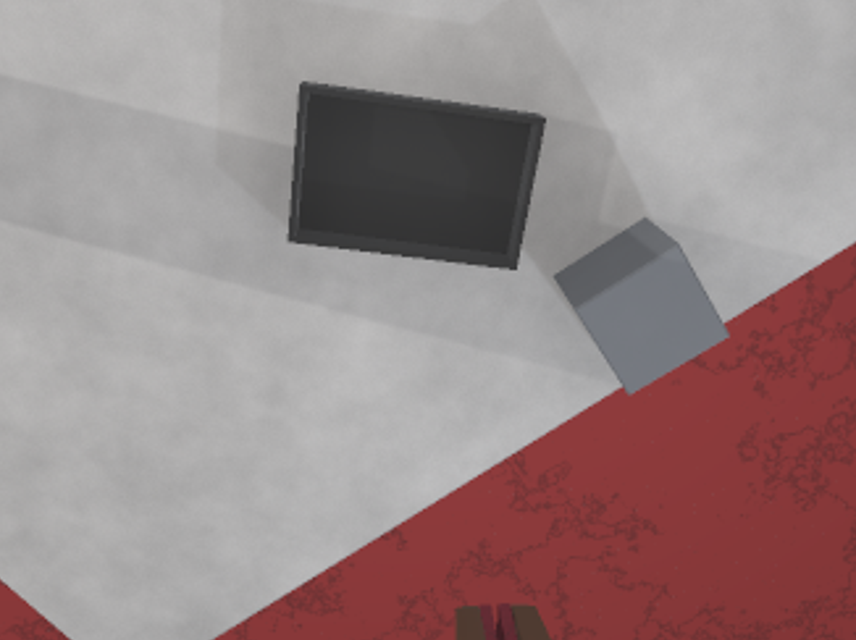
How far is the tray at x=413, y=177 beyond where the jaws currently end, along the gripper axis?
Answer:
316 millimeters
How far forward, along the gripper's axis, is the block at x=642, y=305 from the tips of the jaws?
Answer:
264 millimeters
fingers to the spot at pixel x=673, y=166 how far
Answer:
343 millimeters
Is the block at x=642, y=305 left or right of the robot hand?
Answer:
right
